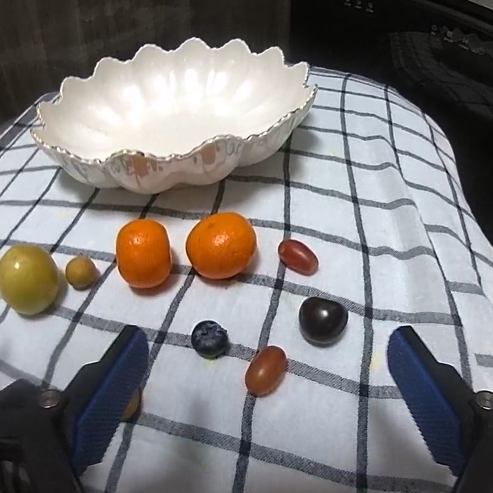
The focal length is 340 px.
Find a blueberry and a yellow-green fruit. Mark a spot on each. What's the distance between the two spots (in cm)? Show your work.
Blueberry: pixel (208, 336), depth ≈ 18.4 cm
Yellow-green fruit: pixel (27, 269), depth ≈ 17.8 cm
Difference across the image ≈ 12.5 cm
Depth difference = 18.4 − 17.8 = 0.6 cm
Distance = √(difference across the image² + depth difference²) = √(12.5² + 0.6²) = 12.5 cm
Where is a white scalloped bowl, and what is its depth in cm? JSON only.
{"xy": [156, 121], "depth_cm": 36.9}
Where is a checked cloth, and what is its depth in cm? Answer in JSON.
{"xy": [316, 474], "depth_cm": 13.8}
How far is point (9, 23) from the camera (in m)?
0.384
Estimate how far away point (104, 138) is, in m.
0.338
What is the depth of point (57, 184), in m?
0.295
